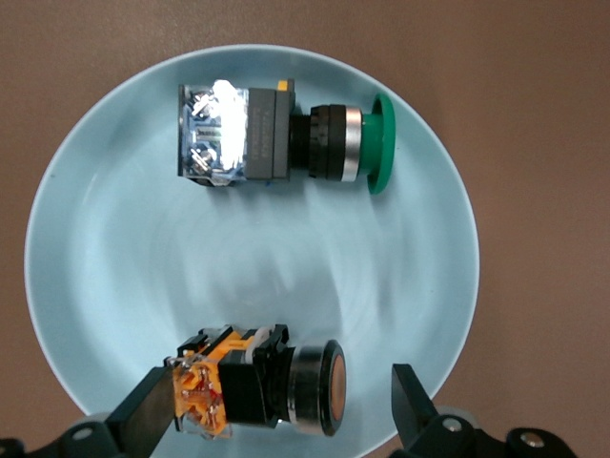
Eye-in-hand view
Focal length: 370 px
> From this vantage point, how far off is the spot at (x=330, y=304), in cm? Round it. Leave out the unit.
17
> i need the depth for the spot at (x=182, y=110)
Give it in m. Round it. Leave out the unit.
0.13
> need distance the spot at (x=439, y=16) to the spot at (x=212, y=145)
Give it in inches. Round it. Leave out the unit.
4
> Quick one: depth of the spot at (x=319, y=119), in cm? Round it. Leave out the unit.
13
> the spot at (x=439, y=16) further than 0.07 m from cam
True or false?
true
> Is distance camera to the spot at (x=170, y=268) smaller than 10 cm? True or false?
false
